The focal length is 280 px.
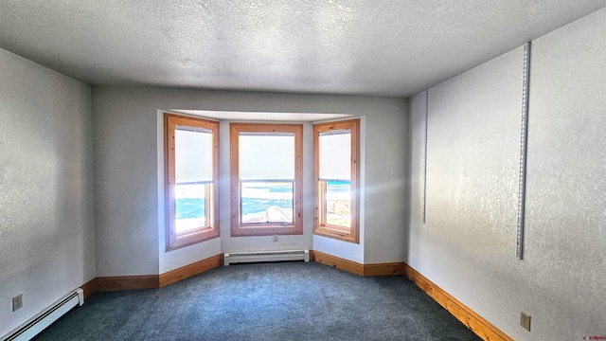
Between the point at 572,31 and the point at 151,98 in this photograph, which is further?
the point at 151,98

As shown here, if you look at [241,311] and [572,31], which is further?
[241,311]

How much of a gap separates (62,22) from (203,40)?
2.81 feet

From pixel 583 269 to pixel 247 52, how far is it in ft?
9.01

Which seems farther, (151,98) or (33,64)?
(151,98)

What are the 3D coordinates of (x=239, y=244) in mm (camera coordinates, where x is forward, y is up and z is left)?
(4332, -1159, 997)

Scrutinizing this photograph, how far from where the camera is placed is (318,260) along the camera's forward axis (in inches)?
170

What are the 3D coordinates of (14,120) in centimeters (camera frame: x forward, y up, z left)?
(234, 42, 243)

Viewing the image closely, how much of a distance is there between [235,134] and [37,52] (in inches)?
91.8

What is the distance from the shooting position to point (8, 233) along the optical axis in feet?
7.40

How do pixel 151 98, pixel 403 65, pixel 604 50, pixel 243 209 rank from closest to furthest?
pixel 604 50
pixel 403 65
pixel 151 98
pixel 243 209

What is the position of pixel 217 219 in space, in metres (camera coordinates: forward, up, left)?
(4.23, -0.74, 1.30)

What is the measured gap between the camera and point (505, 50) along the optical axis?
220 centimetres

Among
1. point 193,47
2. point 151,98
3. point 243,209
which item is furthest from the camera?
point 243,209

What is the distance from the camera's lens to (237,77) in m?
2.95

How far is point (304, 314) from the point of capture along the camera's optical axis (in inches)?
112

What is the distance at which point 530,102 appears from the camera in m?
2.05

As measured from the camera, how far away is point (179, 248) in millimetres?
3676

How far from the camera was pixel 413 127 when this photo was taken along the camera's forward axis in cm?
377

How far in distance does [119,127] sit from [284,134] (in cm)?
219

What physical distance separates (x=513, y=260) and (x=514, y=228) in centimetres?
25

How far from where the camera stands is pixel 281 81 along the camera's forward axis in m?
3.12

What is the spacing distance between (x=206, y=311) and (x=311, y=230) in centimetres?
198
